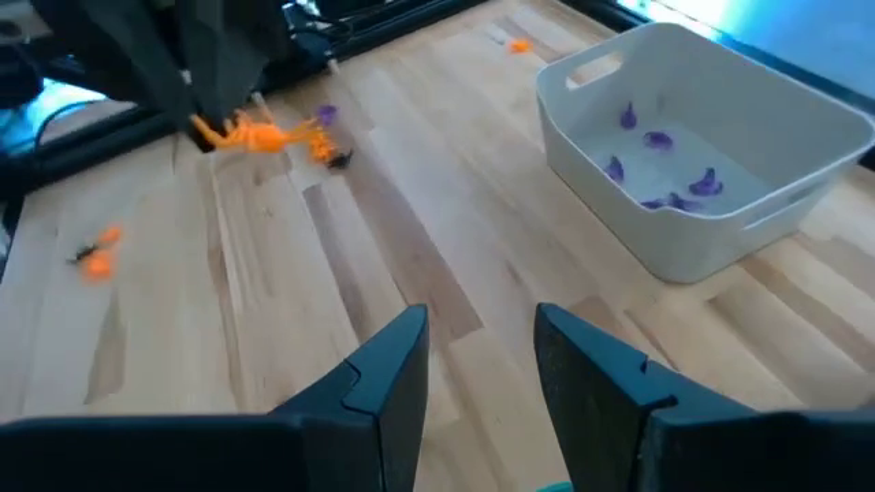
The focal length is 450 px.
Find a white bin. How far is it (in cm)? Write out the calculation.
Location: (704, 156)
Edges: (607, 40), (796, 228)
Size in the image = √((796 − 607)² + (228 − 40)²) = 267 px
Real size ≈ 20.4 cm
Depth = focal length × real size / size in the image = 450 × 20.4 / 267 = 34.4 cm
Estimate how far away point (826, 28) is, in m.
0.511
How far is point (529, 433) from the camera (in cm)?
27.1
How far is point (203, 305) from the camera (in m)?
0.382
